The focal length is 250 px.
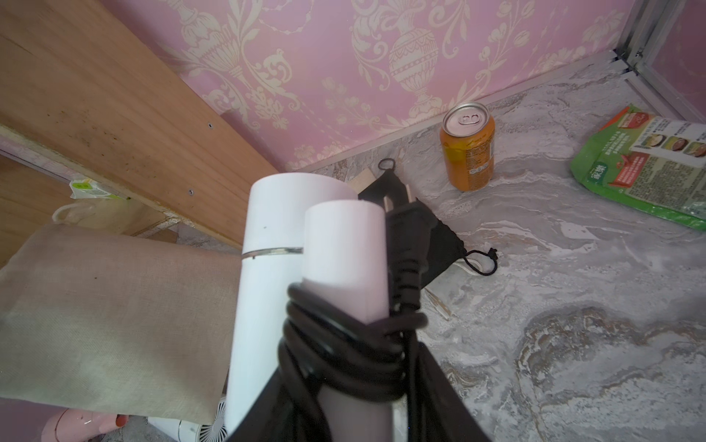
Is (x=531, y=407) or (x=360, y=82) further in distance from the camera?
(x=360, y=82)

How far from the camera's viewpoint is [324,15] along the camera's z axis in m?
0.357

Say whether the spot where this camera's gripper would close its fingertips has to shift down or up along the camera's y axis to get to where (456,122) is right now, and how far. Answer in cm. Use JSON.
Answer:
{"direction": "up", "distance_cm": 16.2}

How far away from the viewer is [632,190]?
29.3 centimetres

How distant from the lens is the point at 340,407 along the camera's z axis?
7.1 centimetres

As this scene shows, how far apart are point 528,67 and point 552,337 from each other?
16.13 inches

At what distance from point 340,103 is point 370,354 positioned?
468 mm

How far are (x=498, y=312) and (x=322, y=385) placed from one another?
30.9 centimetres

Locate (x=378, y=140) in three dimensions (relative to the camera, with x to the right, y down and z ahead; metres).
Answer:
(0.054, -0.149, 0.521)

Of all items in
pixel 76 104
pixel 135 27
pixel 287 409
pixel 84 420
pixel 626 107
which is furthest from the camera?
pixel 84 420

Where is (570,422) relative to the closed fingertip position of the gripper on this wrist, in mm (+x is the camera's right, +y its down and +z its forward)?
(213, 138, 148)

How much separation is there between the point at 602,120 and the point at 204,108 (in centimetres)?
59.9

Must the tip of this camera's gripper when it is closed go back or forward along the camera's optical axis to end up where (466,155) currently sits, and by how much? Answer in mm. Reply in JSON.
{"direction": "forward", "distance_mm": 221}

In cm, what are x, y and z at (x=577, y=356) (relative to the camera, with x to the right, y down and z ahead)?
(23.7, 13.7, 26.1)

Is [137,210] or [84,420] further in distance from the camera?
[84,420]

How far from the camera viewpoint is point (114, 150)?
10.38 inches

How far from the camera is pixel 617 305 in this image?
0.865ft

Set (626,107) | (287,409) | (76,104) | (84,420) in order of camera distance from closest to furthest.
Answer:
(287,409)
(76,104)
(626,107)
(84,420)

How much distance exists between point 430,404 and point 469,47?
0.481m

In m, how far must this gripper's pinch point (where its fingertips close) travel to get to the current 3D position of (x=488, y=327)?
0.277

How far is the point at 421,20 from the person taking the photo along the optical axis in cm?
36.7

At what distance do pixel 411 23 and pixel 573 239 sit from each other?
0.355m

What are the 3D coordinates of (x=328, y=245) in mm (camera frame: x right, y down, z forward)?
(-8, 9, 87)

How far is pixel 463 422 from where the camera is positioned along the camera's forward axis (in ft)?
0.198

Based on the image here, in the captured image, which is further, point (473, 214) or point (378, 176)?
point (378, 176)

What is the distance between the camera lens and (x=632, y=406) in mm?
231

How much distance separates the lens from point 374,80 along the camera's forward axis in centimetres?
44.0
